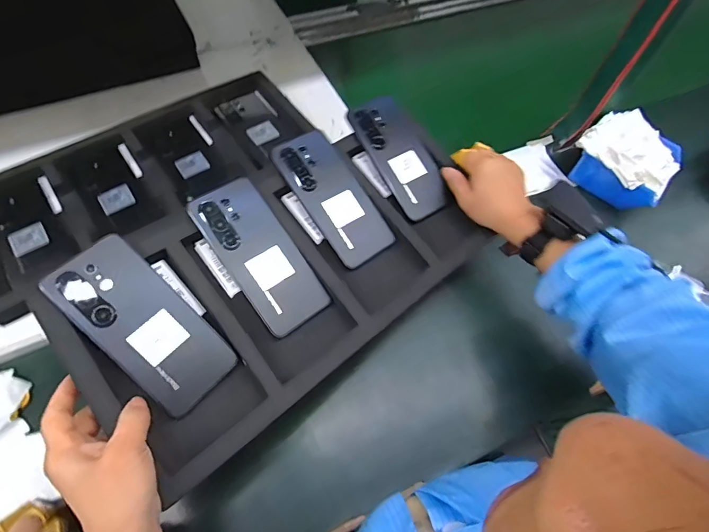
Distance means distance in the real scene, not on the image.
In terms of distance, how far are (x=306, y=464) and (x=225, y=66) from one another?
695 millimetres

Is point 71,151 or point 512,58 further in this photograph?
point 512,58

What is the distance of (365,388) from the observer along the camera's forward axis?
0.495 m

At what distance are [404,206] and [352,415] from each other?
0.265 meters

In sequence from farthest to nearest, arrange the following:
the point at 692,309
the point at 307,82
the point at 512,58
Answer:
the point at 512,58
the point at 307,82
the point at 692,309

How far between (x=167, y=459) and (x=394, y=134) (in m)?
0.443

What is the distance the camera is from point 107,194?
22.53 inches

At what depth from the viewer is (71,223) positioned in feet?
1.808

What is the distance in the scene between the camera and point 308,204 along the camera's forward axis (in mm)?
479

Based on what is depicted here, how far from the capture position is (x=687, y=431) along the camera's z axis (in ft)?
0.923

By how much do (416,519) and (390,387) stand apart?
0.191 meters

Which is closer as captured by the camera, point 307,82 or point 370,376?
point 370,376

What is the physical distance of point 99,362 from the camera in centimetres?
35.4

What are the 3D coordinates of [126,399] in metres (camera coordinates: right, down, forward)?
(-0.197, 0.115, 0.354)

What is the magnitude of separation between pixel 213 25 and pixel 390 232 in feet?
2.007

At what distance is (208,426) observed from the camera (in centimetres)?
37.4

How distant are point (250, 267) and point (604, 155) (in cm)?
55.3

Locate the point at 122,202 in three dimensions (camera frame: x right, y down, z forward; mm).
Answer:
(-322, -89, 568)

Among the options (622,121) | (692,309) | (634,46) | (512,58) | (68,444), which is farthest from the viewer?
(512,58)

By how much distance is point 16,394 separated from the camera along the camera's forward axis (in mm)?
463

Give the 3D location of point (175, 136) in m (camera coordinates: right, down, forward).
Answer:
(-0.278, -0.200, 0.636)

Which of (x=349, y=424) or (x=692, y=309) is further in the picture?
(x=349, y=424)

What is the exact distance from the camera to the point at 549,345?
1.924 ft
